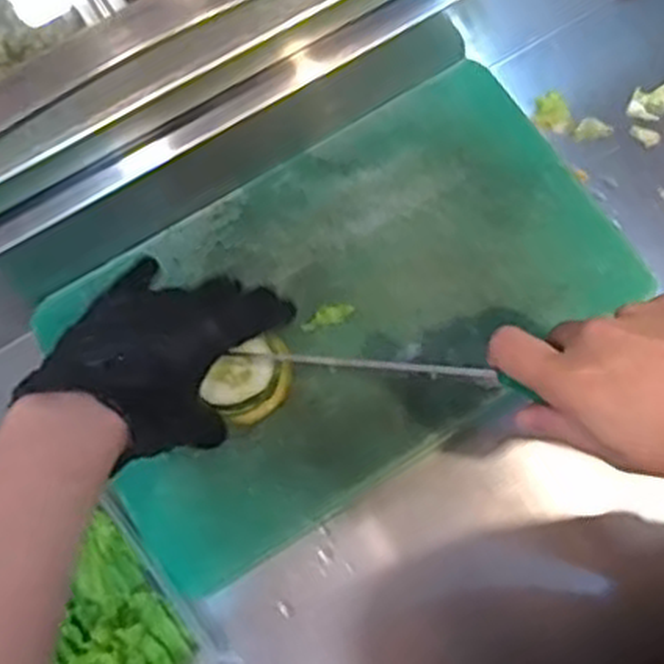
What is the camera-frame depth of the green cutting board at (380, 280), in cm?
52.8
